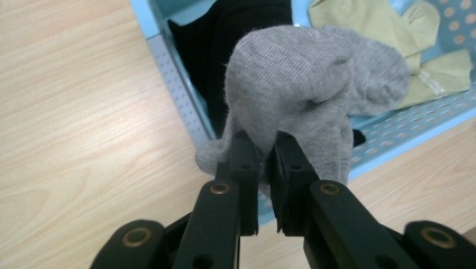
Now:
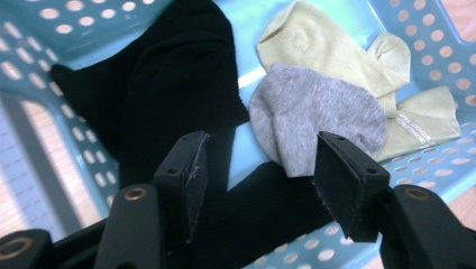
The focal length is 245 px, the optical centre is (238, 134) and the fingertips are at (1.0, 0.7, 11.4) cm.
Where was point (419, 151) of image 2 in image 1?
[433, 101]
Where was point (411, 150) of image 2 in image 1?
[426, 100]
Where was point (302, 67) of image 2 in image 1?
[347, 29]
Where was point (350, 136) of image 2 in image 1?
[378, 86]
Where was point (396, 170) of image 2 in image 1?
[412, 114]
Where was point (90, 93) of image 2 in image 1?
[191, 42]
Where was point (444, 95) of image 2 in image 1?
[462, 57]
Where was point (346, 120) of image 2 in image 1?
[376, 74]
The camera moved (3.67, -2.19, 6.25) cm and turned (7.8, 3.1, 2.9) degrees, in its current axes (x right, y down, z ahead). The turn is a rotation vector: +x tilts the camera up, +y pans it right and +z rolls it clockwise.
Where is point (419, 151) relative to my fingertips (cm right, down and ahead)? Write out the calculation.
Match in image 1: (433, 101)
Lens distortion: small
Without the rotation = (433, 101) rotated by (-7.8, -3.1, -2.9) degrees = (409, 126)
Parallax in y = 126 − 151 = -25 px
Pixels from centre = 126 − 134 = -8 px
Depth = (focal length × move down − pixels from centre × move ahead) ÷ parallax = (245 × (-2.19) − (-8) × 6.25) ÷ (-25) = (-536.55 − (-50)) ÷ (-25) = -486.55 ÷ (-25) = 19.5 cm
Right of the camera ≈ 14.6 cm
Down from the camera ≈ 1.4 cm
From the fingertips = (right, down, depth) − fingertips = (14.6, 1.4, 19.5) − (1.0, 0.7, 11.4) = (13.6, 0.7, 8.1) cm
Between the fingers? no
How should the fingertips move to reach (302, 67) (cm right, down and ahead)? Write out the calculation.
Match in image 1: (347, 29)
Lens distortion: small
Without the rotation = (347, 29) rotated by (-7.8, -3.1, -2.9) degrees = (323, 64)
Parallax in x = 323 − 302 = 21 px
Pixels from centre = 323 − 238 = 85 px
Depth = (focal length × move right − pixels from centre × move ahead) ÷ parallax = (245 × 3.67 − 85 × 6.25) ÷ 21 = (899.15 − 531.25) ÷ 21 = 367.9 ÷ 21 = 17.5 cm
Right of the camera = (x − centre x) × depth ÷ focal length = (302 − 238) × 17.5 ÷ 245 = 4.6 cm
Down from the camera = (y − centre y) × depth ÷ focal length = (67 − 134) × 17.5 ÷ 245 = -4.8 cm
From the fingertips = (right, down, depth) − fingertips = (4.6, -4.8, 17.5) − (1.0, 0.7, 11.4) = (3.6, -5.5, 6.1) cm
Between the fingers? no
